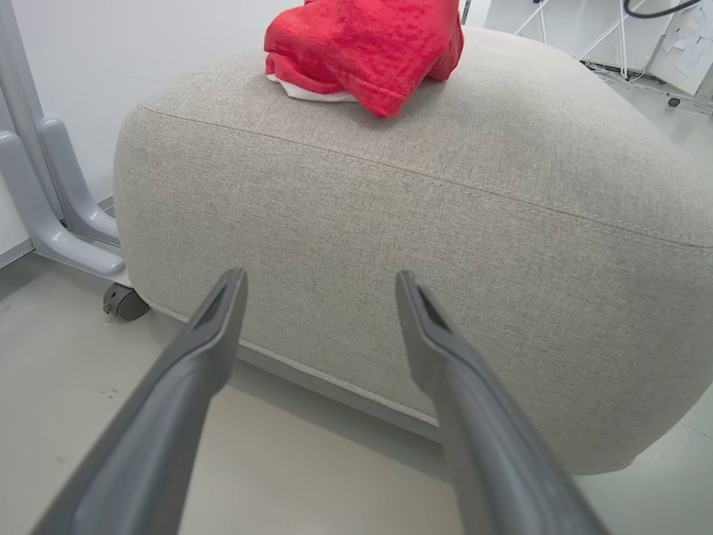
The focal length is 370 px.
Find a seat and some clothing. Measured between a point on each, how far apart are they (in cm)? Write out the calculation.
Seat: pixel (431, 267), depth ≈ 25.1 cm
Clothing: pixel (367, 49), depth ≈ 25.6 cm
Difference across the image ≈ 15.7 cm
Depth difference = 25.6 − 25.1 = 0.5 cm
Total distance = √(difference across the image² + depth difference²) = √(15.7² + 0.5²) = 15.7 cm
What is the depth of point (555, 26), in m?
2.36
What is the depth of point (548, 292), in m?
0.23
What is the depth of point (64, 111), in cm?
51.6
